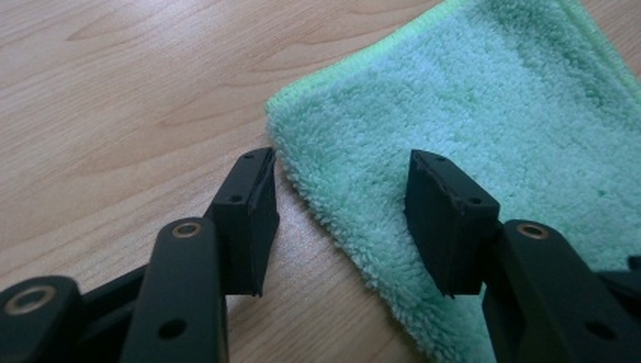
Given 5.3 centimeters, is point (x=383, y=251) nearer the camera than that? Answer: no
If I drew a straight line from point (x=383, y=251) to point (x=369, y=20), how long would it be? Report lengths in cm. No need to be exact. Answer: 10
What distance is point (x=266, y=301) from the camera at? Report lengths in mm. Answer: 101
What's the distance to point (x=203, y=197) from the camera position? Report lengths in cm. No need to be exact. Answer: 11
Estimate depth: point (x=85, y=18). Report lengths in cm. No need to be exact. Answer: 13
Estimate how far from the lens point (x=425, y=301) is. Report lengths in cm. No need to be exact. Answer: 9
